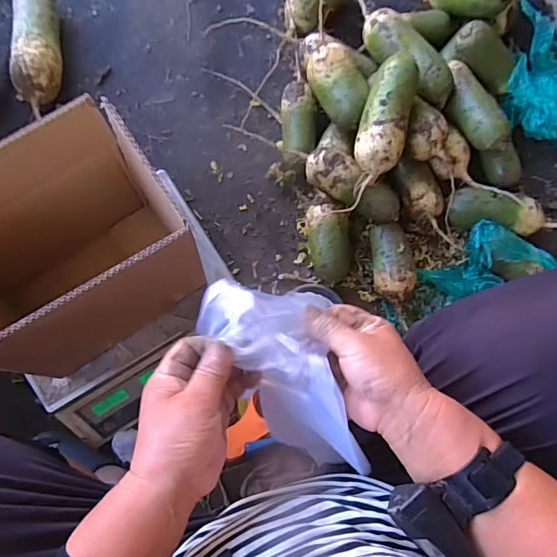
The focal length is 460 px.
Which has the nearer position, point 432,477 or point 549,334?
point 432,477

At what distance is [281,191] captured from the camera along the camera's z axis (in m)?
0.86

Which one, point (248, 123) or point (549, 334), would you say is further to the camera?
point (248, 123)

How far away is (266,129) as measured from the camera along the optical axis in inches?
35.13

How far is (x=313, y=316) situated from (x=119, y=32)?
29.97 inches

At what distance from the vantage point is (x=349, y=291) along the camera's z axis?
32.16 inches

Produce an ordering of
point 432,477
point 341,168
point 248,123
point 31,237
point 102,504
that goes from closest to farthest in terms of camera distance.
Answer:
point 102,504
point 432,477
point 31,237
point 341,168
point 248,123

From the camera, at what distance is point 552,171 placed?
34.79 inches

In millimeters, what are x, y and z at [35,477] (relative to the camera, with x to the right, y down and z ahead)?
(-203, 169, 363)

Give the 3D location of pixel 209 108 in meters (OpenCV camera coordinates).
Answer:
(-0.121, -0.286, 0.896)

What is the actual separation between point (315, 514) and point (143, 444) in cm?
14.7

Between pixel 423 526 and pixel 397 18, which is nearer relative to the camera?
pixel 423 526

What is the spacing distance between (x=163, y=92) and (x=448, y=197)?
21.07 inches

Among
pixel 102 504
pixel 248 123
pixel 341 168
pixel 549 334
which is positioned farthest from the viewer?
pixel 248 123

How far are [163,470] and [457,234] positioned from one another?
0.70 metres

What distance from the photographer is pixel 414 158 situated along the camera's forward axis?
797 millimetres

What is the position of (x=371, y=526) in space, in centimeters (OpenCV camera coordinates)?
(7.6, 20.2, 33.8)

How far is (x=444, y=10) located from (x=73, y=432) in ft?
3.07

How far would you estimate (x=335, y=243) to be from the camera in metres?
0.78

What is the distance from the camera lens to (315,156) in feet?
2.50

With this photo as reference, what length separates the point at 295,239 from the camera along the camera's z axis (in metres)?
0.84

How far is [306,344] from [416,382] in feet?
0.31

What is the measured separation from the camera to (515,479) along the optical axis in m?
0.32
